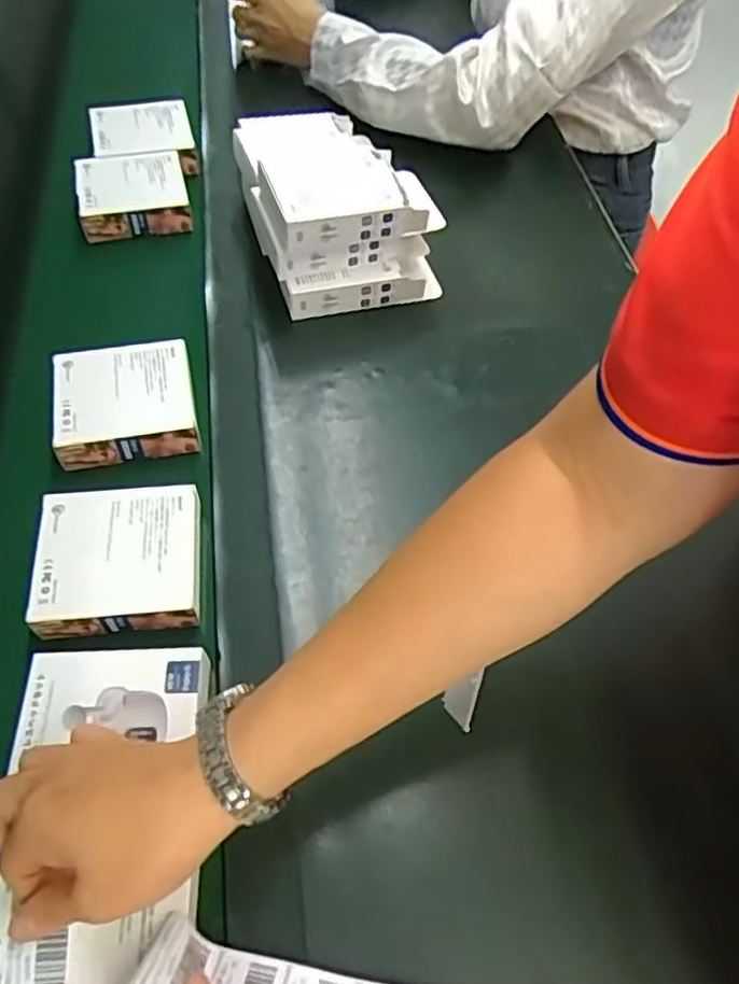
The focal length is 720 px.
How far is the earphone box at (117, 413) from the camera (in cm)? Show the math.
Edges: (51, 418), (194, 399)
Actual size ≈ 10.5 cm
Size in pixels = √((194 - 51)² + (418 - 399)²) = 144 px
Depth = focal length · actual size / size in pixels = 720 · 10.5 / 144 = 52.5 cm
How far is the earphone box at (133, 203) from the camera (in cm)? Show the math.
Edges: (76, 203), (187, 190)
Actual size ≈ 10.4 cm
Size in pixels = √((187 - 76)² + (203 - 190)²) = 112 px
Depth = focal length · actual size / size in pixels = 720 · 10.4 / 112 = 66.9 cm
